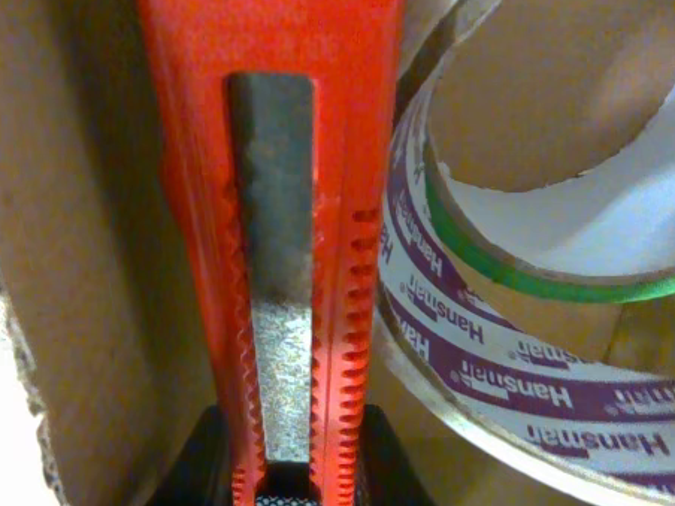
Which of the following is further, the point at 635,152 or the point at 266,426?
the point at 635,152

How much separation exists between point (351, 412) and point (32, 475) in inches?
7.00

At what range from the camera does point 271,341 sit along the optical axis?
0.075m

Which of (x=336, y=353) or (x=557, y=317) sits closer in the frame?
(x=336, y=353)

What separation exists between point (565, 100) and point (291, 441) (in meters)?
0.112

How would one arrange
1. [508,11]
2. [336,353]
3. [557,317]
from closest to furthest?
[336,353], [508,11], [557,317]

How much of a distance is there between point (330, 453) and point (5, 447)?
0.542 feet

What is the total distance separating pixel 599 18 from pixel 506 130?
0.110ft

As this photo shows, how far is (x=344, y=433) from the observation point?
0.082 m

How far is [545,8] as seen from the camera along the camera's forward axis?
124 millimetres

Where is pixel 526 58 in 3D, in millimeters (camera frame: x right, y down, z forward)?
(49, -50, 129)

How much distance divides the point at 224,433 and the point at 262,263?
3.0 cm

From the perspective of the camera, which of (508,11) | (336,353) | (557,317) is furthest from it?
(557,317)

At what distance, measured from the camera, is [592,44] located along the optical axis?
129 mm

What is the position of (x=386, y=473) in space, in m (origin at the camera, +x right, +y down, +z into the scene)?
(0.006, 0.030, 0.067)

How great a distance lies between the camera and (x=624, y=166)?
0.464 feet

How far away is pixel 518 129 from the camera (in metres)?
0.137

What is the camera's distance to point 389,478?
6.6cm

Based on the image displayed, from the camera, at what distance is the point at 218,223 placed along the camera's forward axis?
63mm

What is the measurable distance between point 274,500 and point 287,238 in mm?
57

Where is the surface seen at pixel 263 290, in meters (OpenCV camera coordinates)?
(-0.011, 0.005, 0.071)

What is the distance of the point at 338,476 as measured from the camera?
0.087m

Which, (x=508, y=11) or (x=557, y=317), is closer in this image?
(x=508, y=11)
